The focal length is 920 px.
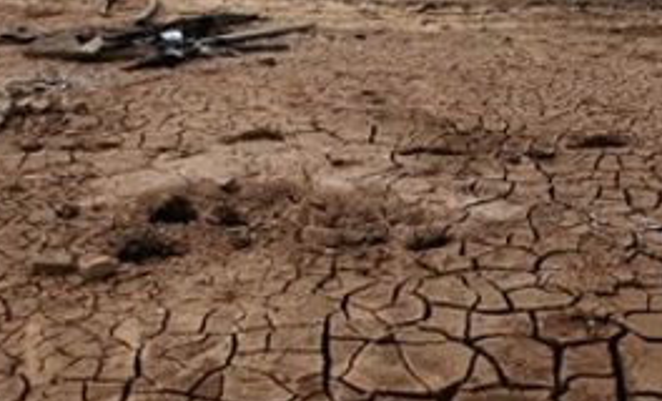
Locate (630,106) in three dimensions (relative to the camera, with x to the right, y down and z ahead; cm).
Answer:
(203, -63, 623)

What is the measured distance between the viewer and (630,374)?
134 inches

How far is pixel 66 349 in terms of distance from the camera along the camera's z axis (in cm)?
363

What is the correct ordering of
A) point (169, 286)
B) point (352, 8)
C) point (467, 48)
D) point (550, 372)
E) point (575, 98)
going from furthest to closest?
point (352, 8) > point (467, 48) > point (575, 98) > point (169, 286) > point (550, 372)

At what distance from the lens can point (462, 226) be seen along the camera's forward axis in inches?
178

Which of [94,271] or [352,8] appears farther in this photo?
[352,8]

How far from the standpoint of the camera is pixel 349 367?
3.49 m

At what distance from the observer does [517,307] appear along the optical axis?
3826mm

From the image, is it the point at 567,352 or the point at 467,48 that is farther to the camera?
the point at 467,48

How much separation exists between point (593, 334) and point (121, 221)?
2.38 metres

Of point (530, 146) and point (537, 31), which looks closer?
point (530, 146)

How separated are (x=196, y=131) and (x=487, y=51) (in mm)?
3015

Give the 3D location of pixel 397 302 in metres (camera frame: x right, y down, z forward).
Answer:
(0.28, 0.44, 3.91)

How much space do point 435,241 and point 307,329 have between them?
93 centimetres

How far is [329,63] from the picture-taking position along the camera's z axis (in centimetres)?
738

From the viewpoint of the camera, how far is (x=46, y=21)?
909 centimetres

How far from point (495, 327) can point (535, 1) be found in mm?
7234

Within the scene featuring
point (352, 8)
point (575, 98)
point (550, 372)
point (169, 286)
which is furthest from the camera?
point (352, 8)

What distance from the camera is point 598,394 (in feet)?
10.8

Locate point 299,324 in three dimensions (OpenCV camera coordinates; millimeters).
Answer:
(-128, 513, 3763)

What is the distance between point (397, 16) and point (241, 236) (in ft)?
17.5

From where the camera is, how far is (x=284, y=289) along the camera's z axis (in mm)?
4031

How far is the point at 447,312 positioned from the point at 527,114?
269cm
